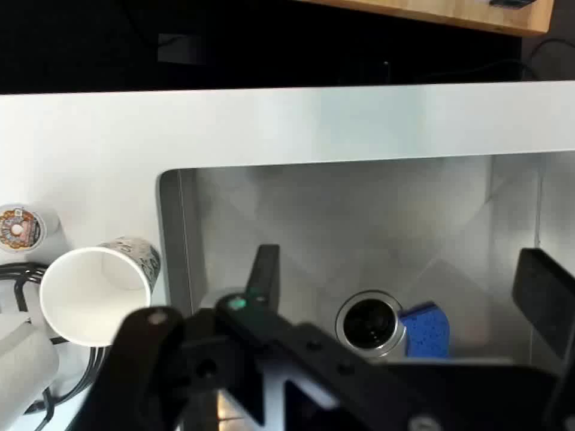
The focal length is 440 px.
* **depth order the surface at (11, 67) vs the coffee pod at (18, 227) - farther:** the surface at (11, 67)
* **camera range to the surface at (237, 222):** 26 inches
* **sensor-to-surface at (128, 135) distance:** 18 inches
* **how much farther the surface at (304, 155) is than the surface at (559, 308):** 14 inches
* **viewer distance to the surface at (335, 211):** 27 inches
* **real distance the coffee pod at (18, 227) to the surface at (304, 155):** 11 inches
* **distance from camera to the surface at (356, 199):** 26 inches
